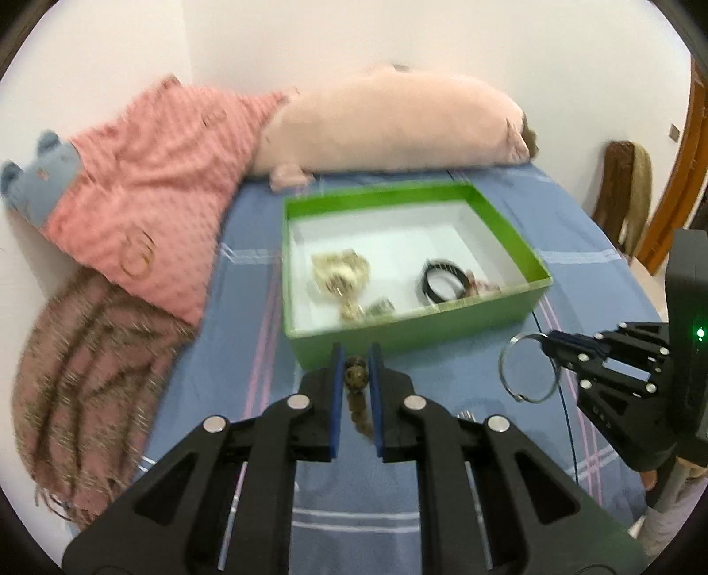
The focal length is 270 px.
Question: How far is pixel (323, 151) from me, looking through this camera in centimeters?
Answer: 47.6 cm

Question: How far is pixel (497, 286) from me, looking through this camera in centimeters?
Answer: 32.2 cm

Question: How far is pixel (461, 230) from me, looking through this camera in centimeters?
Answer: 39.7 cm

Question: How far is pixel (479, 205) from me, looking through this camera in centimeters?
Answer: 35.6 cm

